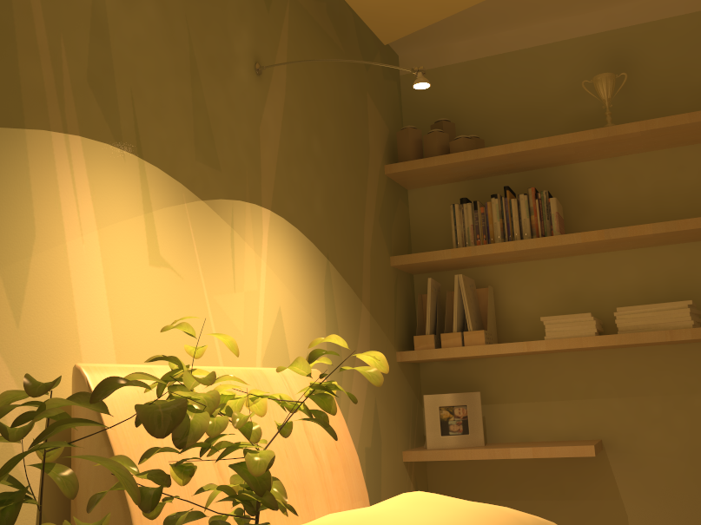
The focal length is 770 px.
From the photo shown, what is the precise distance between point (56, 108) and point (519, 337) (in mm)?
2264

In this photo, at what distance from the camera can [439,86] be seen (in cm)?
358

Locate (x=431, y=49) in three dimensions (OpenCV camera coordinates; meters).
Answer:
(0.38, -1.01, 3.62)

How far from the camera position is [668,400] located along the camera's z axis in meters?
3.01

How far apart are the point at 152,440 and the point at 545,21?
2697mm

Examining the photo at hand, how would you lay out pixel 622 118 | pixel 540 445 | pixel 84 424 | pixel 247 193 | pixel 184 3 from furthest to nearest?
pixel 622 118, pixel 540 445, pixel 247 193, pixel 184 3, pixel 84 424

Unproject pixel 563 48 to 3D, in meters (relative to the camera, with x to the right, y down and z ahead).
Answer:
(0.94, -0.95, 3.37)

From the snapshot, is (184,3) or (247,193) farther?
(247,193)

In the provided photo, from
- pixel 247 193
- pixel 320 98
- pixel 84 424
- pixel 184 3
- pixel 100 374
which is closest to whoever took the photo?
pixel 84 424

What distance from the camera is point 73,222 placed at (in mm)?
1534

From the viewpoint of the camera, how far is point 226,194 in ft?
6.81

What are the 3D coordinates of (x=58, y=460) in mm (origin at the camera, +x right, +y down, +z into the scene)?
(-533, 362, 1425)

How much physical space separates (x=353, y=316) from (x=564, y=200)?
112 cm

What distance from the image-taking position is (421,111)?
3598mm

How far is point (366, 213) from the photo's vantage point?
3.03 metres

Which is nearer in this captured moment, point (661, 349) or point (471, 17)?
point (661, 349)

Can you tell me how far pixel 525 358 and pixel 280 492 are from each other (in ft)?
7.47

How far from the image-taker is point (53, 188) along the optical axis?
149cm

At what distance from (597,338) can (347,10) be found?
5.33 feet

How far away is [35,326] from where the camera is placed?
55.6 inches

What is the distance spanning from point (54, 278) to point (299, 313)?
101cm

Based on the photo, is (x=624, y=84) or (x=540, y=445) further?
(x=624, y=84)

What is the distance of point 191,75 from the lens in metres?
1.99
